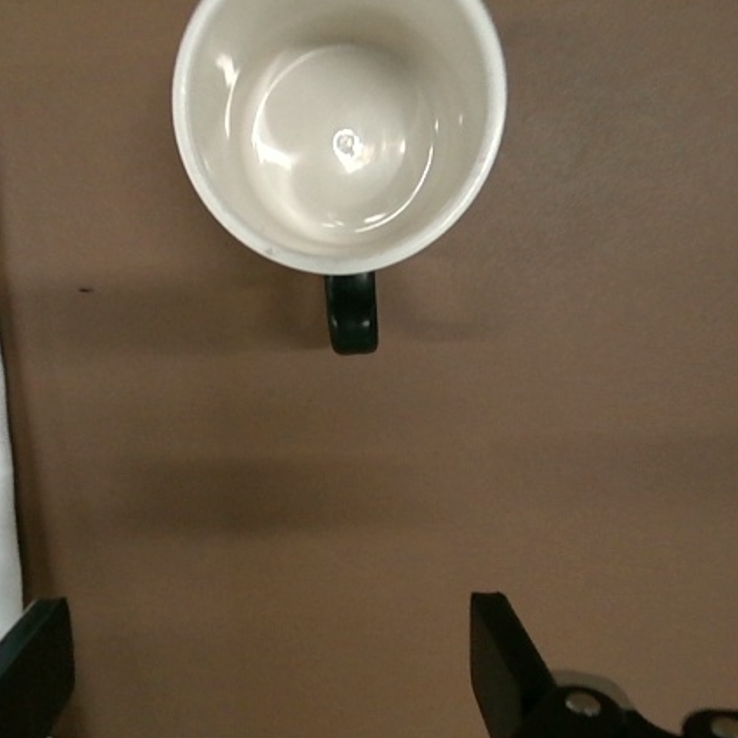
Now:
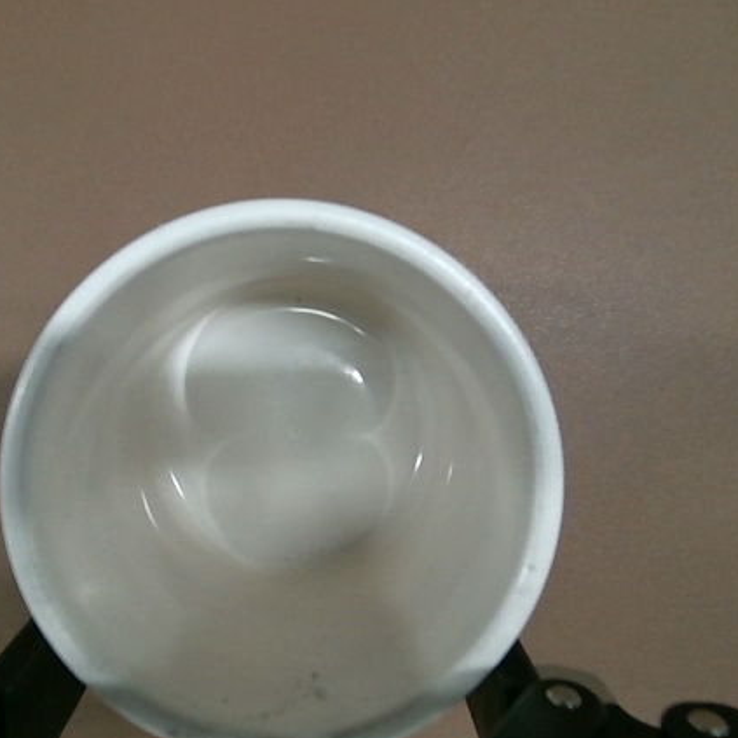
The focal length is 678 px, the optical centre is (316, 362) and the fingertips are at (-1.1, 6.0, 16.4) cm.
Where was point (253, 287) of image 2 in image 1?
[319, 25]
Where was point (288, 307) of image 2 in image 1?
[344, 45]
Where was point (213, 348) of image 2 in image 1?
[287, 76]
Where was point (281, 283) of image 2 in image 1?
[339, 23]
